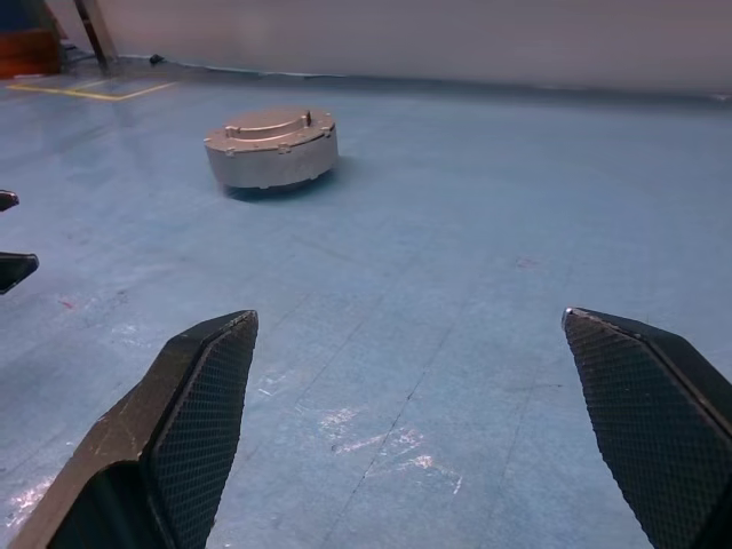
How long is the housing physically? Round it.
9 cm.
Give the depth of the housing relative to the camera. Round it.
30 cm.
